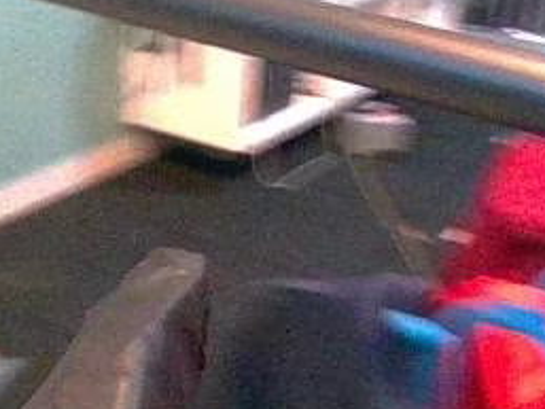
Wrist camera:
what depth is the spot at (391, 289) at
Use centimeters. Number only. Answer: 22.6
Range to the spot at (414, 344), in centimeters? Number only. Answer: 20.7
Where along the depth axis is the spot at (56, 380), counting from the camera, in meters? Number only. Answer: 0.079
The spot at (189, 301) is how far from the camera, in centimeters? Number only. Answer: 9.3
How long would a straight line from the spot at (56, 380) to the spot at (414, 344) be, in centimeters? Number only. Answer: 14.0
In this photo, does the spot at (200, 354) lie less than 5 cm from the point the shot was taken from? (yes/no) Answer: No
